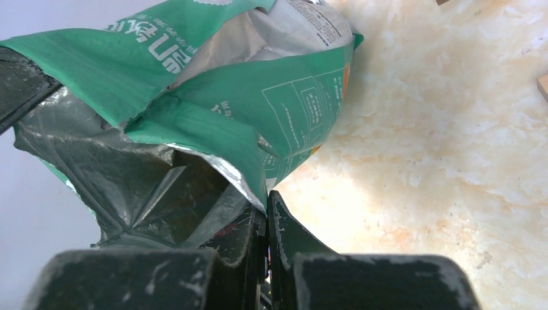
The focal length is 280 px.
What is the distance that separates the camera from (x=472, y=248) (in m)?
0.283

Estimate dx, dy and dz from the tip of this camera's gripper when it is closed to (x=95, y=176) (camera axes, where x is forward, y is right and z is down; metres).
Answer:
(0.000, -0.093, -0.010)

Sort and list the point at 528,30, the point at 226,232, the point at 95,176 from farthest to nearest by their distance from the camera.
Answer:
the point at 528,30
the point at 95,176
the point at 226,232

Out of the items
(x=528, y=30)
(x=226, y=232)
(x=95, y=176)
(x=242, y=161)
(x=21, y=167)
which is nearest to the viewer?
(x=226, y=232)

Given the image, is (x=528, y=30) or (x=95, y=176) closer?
(x=95, y=176)

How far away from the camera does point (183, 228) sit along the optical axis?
0.543 ft

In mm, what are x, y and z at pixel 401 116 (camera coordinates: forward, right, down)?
(345, 158, -50)

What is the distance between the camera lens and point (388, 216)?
0.346 meters

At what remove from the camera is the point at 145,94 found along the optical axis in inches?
4.82

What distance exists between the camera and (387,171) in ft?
1.154

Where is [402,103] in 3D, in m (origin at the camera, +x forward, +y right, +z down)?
(0.346, 0.159, -0.066)

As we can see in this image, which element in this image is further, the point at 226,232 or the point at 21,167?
the point at 21,167

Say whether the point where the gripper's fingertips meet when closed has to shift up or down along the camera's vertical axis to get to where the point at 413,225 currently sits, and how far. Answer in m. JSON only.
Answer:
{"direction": "down", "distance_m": 0.060}

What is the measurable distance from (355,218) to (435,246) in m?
0.100

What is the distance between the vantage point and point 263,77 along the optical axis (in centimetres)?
17.1

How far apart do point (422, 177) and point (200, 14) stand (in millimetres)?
288

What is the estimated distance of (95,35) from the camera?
13.3cm

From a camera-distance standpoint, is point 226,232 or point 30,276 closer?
point 226,232

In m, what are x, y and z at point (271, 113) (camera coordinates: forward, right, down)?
(0.165, -0.002, -0.025)

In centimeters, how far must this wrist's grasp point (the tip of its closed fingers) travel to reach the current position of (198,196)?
4.5

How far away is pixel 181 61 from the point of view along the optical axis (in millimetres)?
144

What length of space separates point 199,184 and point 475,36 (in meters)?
0.327

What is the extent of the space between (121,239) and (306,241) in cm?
11.9

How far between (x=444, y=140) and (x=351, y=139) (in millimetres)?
116

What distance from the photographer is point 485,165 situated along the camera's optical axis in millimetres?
282

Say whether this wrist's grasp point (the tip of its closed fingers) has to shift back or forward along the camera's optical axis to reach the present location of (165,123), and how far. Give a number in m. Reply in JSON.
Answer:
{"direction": "back", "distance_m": 0.028}

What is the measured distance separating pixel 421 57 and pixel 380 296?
372mm
